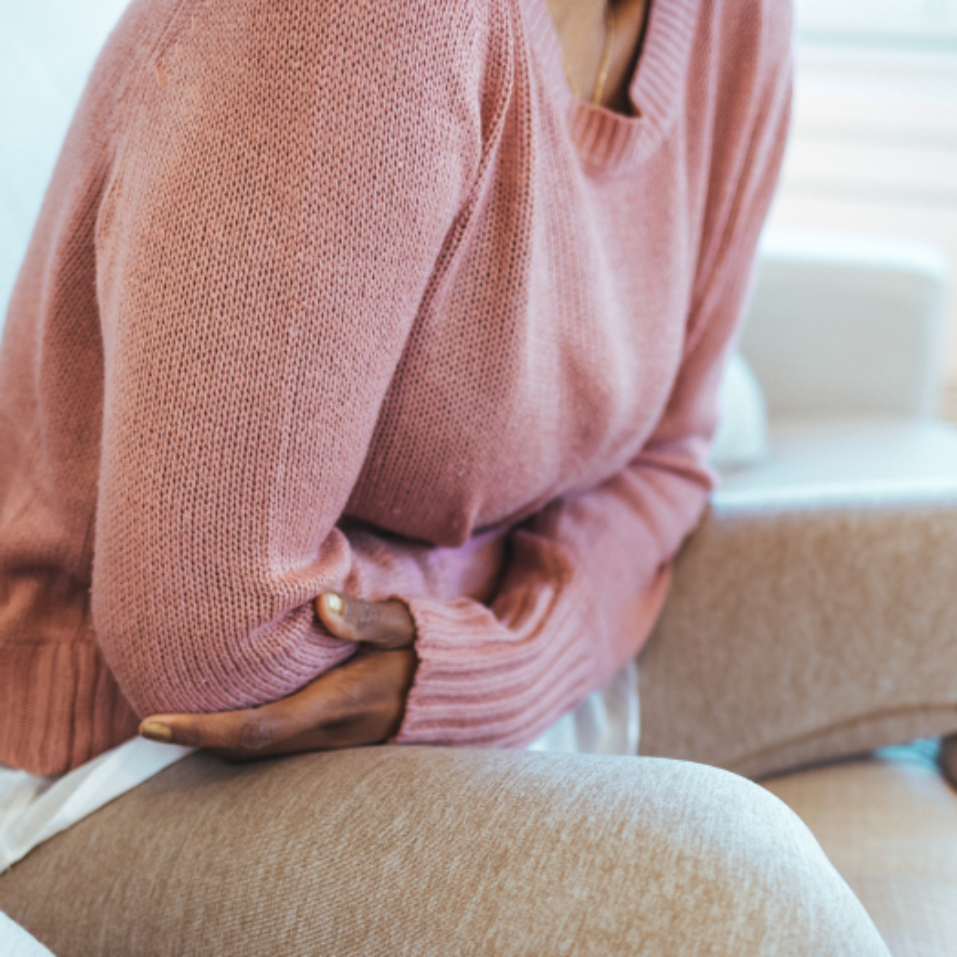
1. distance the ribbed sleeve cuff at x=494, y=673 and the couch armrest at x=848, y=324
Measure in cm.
64.4
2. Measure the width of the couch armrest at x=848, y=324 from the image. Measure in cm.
17.0
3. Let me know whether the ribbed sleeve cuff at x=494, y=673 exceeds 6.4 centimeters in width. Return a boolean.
true
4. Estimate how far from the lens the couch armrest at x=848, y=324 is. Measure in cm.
122.1
